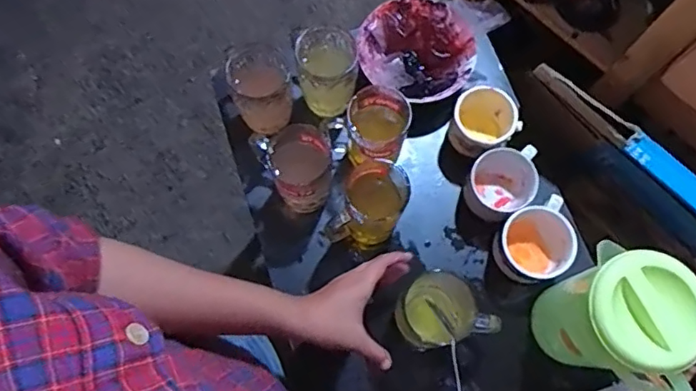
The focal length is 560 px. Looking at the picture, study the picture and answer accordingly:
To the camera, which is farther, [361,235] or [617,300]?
[361,235]

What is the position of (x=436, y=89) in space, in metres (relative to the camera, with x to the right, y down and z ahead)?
(0.117, -0.140, 0.741)

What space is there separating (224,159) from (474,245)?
38.31 inches

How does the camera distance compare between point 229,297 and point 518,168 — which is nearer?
point 229,297

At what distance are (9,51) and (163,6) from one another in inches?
18.74

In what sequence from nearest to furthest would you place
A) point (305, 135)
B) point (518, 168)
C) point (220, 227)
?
point (305, 135), point (518, 168), point (220, 227)

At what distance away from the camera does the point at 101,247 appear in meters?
0.482

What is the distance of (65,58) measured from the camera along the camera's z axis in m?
1.684

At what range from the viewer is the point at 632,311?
1.676 ft

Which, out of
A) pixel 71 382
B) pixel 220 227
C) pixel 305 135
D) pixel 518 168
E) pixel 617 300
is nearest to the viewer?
pixel 71 382

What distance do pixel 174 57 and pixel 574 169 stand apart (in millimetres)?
1184

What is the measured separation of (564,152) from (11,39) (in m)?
1.598

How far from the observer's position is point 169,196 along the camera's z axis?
5.071 ft

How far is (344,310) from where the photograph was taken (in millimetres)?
578

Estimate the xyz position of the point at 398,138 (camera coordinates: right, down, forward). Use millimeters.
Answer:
(58, -67, 654)

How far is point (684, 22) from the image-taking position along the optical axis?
2.264 feet

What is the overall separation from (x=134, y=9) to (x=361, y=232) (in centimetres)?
134.1

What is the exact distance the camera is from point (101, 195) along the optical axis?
5.118ft

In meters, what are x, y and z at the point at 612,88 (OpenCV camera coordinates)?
(0.407, -0.164, 0.866)

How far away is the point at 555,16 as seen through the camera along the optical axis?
85.9cm

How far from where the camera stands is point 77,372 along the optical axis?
0.261m

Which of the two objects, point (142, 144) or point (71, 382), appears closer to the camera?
point (71, 382)

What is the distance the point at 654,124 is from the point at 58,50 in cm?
161.8
